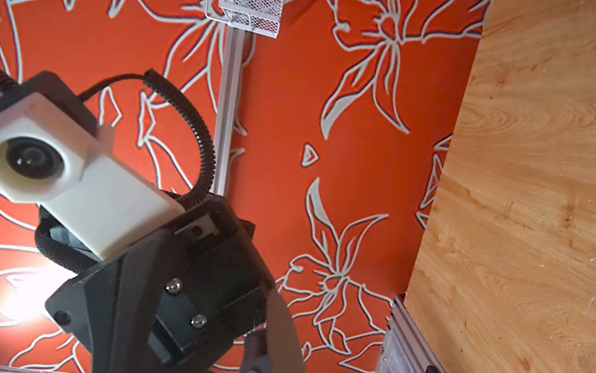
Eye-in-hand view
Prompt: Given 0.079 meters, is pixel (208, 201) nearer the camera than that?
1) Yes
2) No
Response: 2)

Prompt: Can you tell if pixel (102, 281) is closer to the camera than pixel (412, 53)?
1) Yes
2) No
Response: 1)

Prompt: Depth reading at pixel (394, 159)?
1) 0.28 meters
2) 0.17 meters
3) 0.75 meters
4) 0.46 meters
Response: 3)

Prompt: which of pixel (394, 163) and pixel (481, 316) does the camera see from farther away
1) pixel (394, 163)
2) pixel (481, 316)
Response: 1)

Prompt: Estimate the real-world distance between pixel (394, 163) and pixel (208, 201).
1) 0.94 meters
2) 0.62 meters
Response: 2)

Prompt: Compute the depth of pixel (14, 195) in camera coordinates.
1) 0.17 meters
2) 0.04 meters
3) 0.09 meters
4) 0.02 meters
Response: 1)

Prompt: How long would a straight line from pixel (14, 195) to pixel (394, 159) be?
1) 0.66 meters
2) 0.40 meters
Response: 1)

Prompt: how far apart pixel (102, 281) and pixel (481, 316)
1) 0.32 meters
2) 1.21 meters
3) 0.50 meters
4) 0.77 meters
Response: 3)

